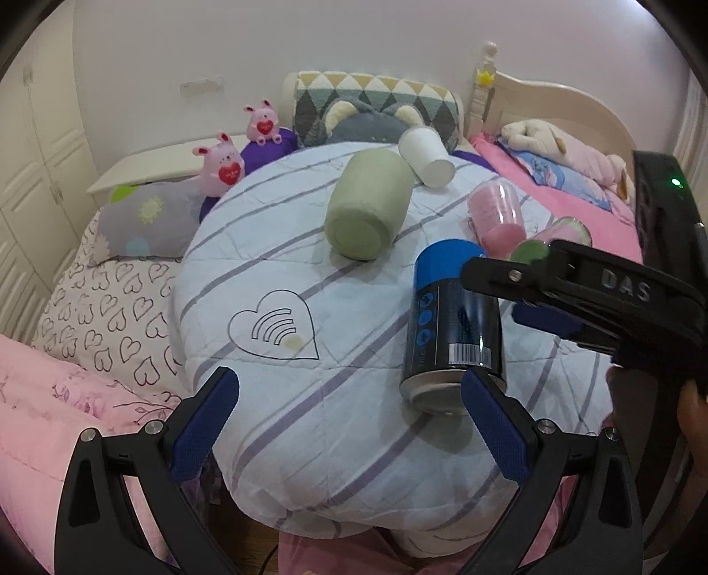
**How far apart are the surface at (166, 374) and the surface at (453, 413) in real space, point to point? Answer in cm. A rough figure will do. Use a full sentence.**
A string stretched from the surface at (166, 374) to the surface at (453, 413) would measure 66 centimeters.

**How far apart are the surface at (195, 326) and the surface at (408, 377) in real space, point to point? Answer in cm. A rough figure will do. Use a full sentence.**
A string stretched from the surface at (195, 326) to the surface at (408, 377) would measure 16 centimeters.

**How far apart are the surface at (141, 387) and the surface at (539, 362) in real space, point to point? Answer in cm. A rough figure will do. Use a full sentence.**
A string stretched from the surface at (141, 387) to the surface at (539, 362) would measure 77 centimeters.

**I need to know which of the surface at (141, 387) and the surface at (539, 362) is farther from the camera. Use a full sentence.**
Given the surface at (141, 387) and the surface at (539, 362), the farther one from the lens is the surface at (141, 387).

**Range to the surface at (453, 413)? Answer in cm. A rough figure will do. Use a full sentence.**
The surface at (453, 413) sits 15 centimeters from the camera.

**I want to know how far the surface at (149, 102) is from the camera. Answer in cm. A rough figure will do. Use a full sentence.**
The estimated depth of the surface at (149, 102) from the camera is 85 centimeters.

